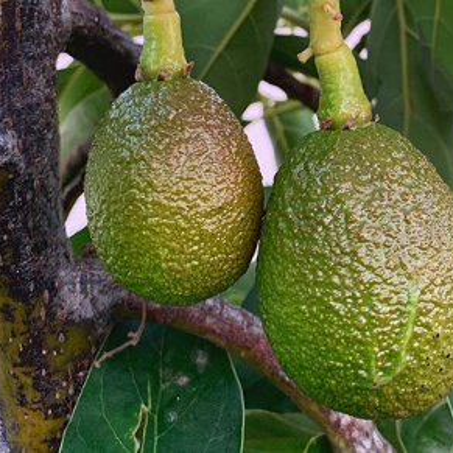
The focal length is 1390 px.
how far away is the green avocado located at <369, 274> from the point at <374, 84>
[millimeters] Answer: Roughly 204 millimeters.
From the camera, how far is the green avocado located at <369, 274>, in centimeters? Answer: Roughly 45 centimeters.
